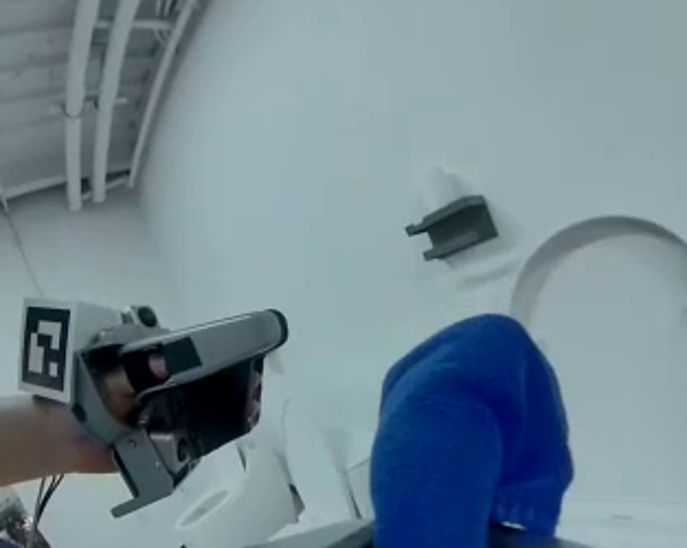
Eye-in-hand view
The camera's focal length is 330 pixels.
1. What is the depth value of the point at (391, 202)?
about 87.6 cm
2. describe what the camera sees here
A hand holds a grey gripper device with a black and white square marker on it, next to a blue fabric-like object, with a white wall and ceiling pipes behind.
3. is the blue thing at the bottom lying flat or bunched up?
bunched up, not flat
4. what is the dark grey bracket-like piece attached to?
It's on the white wall.
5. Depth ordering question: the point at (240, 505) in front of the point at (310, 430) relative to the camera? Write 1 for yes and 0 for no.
0
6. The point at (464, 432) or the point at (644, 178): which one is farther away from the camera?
the point at (644, 178)
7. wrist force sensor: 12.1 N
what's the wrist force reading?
The wrist force sensor reads 12.1 N.
